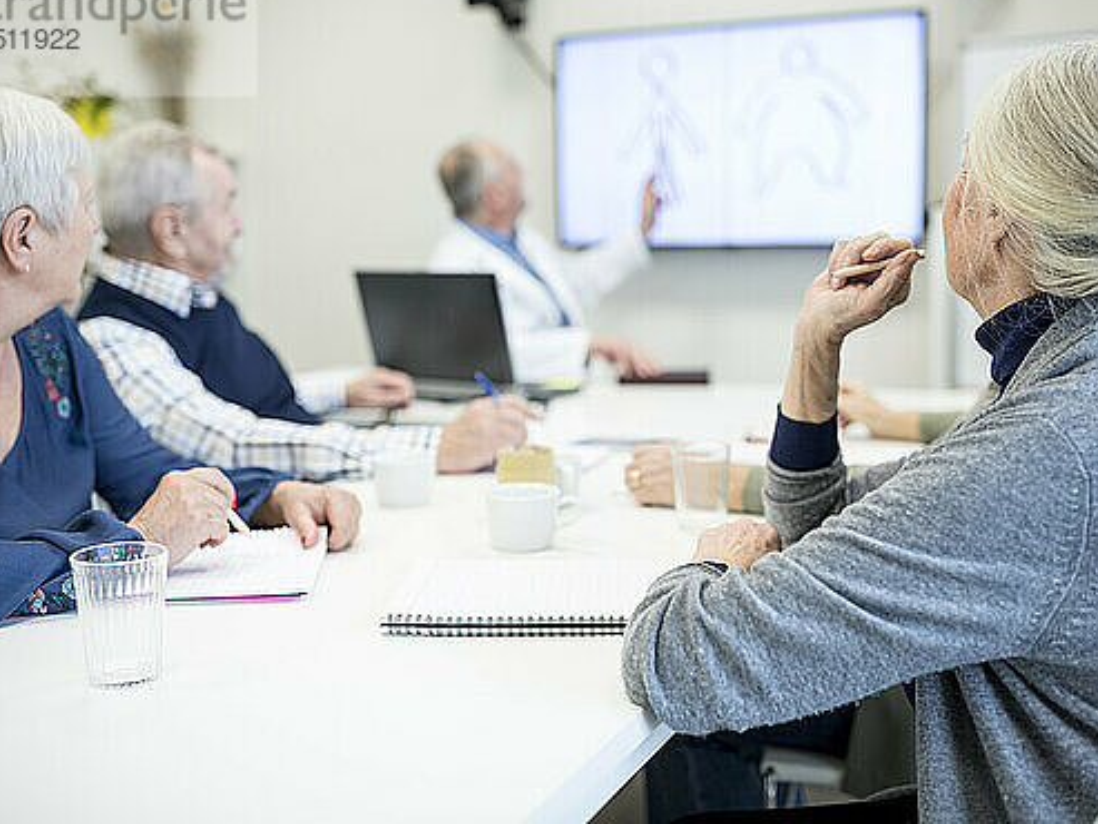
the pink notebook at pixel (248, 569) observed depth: 208.2 cm
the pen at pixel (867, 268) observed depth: 192.9 cm
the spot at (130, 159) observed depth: 282.6 cm
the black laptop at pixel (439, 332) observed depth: 339.7 cm
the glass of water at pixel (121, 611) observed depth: 177.4 cm
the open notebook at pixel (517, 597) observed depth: 196.5 cm
